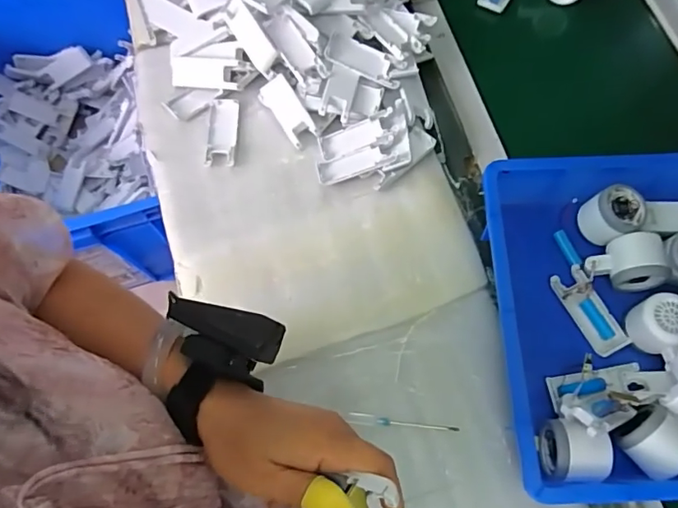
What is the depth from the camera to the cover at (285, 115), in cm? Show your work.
Opposite edges: (274, 77), (317, 135)
Physical span across the view ≈ 9.7 cm
Span in pixels = √((317 − 274)² + (135 − 77)²) = 72 px
Focal length ≈ 510 px
Depth = focal length × physical span / span in pixels = 510 × 9.7 / 72 = 68.7 cm
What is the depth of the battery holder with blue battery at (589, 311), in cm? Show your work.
Opposite edges: (554, 275), (608, 356)
Physical span across the view ≈ 11.2 cm
Span in pixels = √((608 − 554)² + (356 − 275)²) = 97 px
Depth = focal length × physical span / span in pixels = 510 × 11.2 / 97 = 58.9 cm
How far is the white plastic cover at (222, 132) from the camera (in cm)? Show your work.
Opposite edges: (231, 99), (225, 164)
Physical span across the view ≈ 8.7 cm
Span in pixels = √((231 − 225)² + (164 − 99)²) = 65 px
Depth = focal length × physical span / span in pixels = 510 × 8.7 / 65 = 68.3 cm
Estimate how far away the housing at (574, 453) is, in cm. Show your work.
Opposite edges: (537, 450), (613, 450)
Physical span across the view ≈ 7.6 cm
Span in pixels = 613 − 537 = 76 px
Depth = focal length × physical span / span in pixels = 510 × 7.6 / 76 = 51.0 cm
